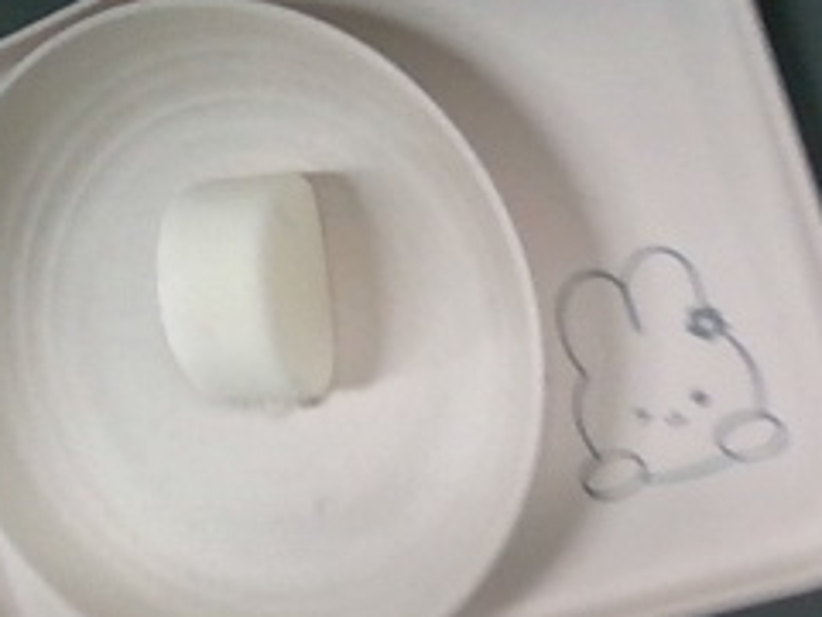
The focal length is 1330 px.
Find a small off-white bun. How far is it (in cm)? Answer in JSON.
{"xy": [258, 289], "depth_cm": 35.1}
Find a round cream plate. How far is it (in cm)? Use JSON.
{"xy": [46, 426], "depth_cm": 40.8}
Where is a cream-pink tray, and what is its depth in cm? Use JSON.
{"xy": [762, 251], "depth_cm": 34.0}
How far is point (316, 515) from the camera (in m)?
0.392
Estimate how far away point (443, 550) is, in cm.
38.2
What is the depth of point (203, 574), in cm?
40.5
